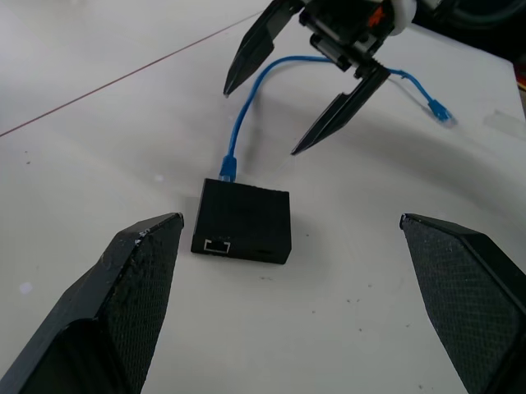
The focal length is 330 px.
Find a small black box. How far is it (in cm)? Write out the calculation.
Location: (243, 221)
Edge pixels: (198, 215), (290, 230)
Size in pixels = sqrt((290 - 198)^2 + (230 - 215)^2) = 93 px
True size: about 5.2 cm
Distance from the camera = focal length * true size / size in pixels = 330 * 5.2 / 93 = 18.5 cm
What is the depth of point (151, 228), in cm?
7.8
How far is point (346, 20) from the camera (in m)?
0.18
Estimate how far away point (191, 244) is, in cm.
17.3
